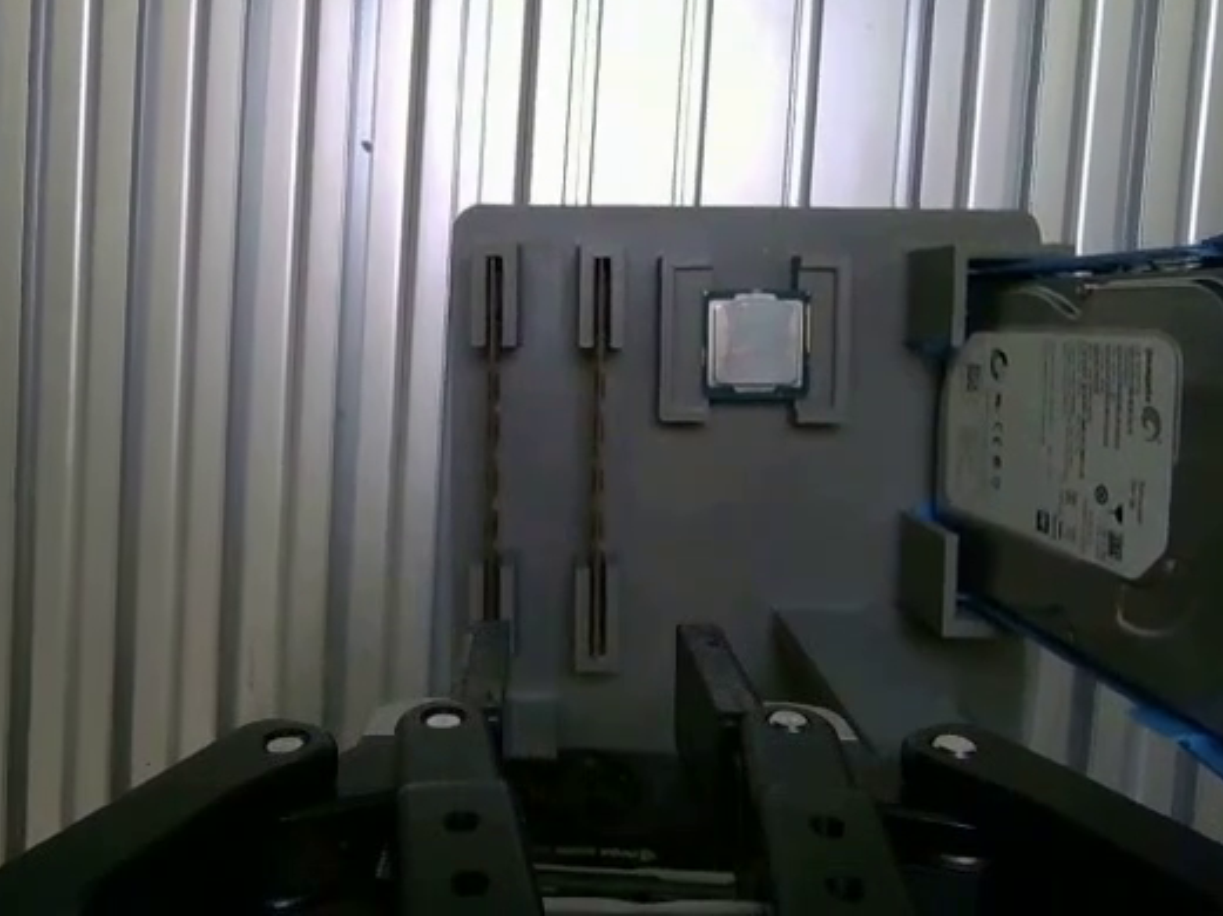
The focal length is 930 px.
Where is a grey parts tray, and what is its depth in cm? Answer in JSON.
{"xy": [738, 515], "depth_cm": 33.0}
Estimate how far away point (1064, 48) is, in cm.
32.6
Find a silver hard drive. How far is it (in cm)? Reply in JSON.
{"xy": [1106, 421], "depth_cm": 23.0}
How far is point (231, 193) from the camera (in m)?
0.337
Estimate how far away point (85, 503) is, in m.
0.343
